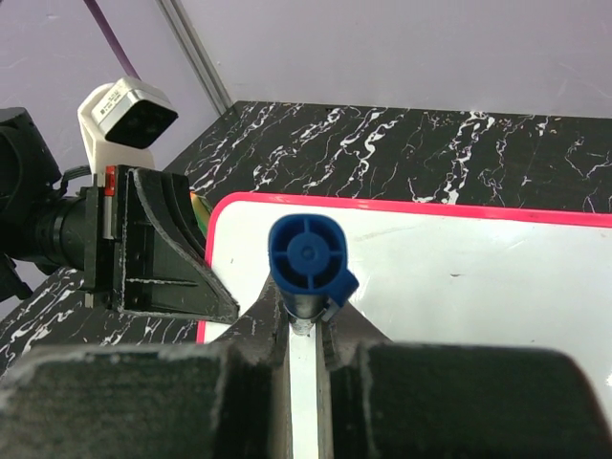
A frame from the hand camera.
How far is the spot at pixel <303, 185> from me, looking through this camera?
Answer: 0.549 metres
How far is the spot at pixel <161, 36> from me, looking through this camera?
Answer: 0.684 metres
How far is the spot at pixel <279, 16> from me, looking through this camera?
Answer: 0.599 metres
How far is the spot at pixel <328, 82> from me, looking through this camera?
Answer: 0.650 metres
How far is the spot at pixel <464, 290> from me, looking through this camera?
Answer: 0.191 metres
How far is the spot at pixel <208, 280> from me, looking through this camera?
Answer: 0.246 metres
